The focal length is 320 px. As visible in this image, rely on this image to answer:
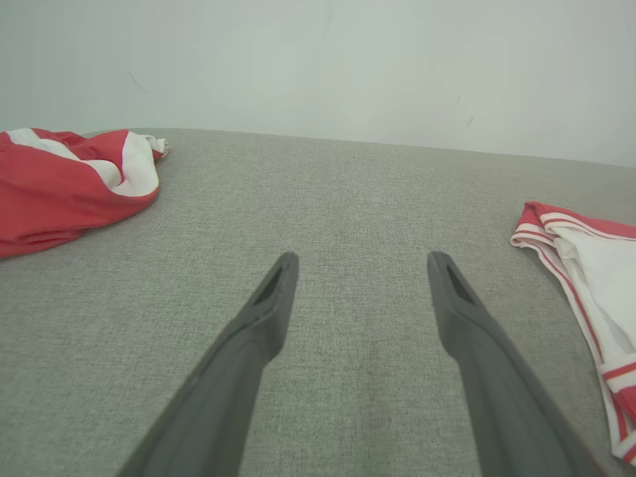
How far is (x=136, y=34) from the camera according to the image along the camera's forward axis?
544mm

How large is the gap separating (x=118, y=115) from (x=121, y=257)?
50.0 centimetres

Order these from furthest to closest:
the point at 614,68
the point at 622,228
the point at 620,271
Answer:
the point at 614,68 > the point at 622,228 > the point at 620,271

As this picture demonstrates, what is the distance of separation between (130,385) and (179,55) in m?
0.554

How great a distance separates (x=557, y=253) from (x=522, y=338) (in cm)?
8.2

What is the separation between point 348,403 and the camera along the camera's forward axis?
154mm

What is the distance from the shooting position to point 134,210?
0.264 meters

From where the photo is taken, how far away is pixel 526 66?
1.680 ft

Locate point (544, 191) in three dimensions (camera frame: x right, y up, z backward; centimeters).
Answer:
(24.0, 5.1, -31.3)

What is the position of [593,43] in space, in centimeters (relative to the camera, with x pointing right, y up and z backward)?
(46.1, 33.3, -48.1)

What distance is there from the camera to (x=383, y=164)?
35.3 centimetres

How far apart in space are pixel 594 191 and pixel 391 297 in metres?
0.304

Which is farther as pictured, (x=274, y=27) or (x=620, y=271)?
(x=274, y=27)

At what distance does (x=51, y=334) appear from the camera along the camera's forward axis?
18.7 cm

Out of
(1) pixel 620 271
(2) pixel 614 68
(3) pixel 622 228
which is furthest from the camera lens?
(2) pixel 614 68

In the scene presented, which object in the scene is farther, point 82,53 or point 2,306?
point 82,53

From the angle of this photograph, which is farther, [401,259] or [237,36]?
[237,36]

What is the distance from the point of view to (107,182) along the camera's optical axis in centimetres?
23.9

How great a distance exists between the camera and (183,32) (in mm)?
537

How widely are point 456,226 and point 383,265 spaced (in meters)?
0.082

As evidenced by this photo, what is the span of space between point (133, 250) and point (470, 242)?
0.246 metres

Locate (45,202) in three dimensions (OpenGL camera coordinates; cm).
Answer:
(-17.7, 2.3, -22.6)

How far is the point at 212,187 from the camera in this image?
0.995ft
